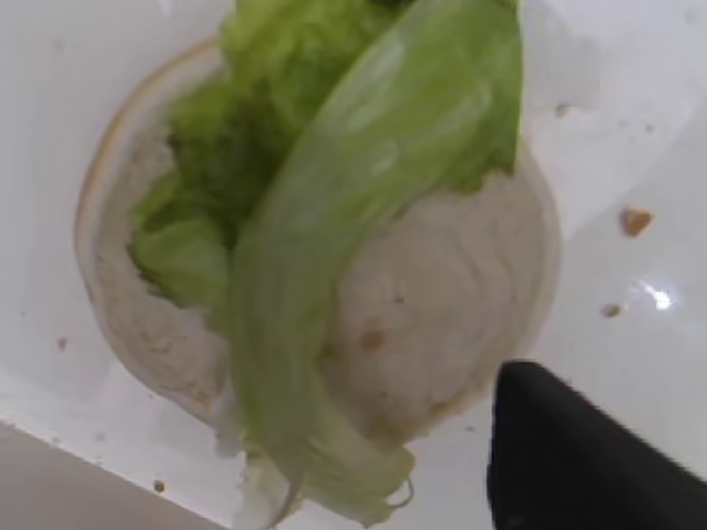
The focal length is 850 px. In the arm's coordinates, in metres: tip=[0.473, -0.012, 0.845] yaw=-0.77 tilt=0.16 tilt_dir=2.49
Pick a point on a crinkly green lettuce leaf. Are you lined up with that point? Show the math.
Crinkly green lettuce leaf: at (350, 167)
Spot straight below the gripper: (265, 320)
Error right in the picture ≈ 0.012 m
Error up in the picture ≈ 0.027 m
Picture right, in the arm's axes = (cos(yaw), sin(yaw)) = (cos(-0.77), sin(-0.77)) = (0.718, -0.696)
Picture up, in the arm's axes = (-sin(yaw), cos(yaw)) = (0.696, 0.718)
Move = error right × picture right + error up × picture up = 0.012 × (0.718, -0.696) + 0.027 × (0.696, 0.718) = (0.027, 0.011) m
Target = tip + move = (0.473, -0.012) + (0.027, 0.011) = (0.500, -0.001) m
Distance to move = √(0.027² + 0.011²) = 0.029 m
Lined up (within 0.02 m)? 0.029 ≥ 0.02, so no
